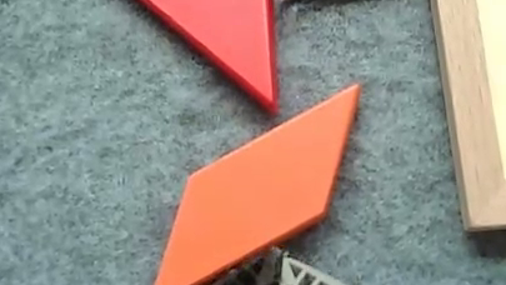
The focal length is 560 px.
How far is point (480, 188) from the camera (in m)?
0.133
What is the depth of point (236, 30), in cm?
14.7
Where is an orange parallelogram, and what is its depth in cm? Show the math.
Position in the image: (257, 196)
Endpoints: (230, 154), (279, 241)
Size in pixels = √((279 - 230)² + (241 - 154)²) = 100 px
Real size ≈ 2.5 cm
Distance from the camera = focal length × real size / size in pixels = 560 × 2.5 / 100 = 14.0 cm
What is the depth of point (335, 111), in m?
0.141
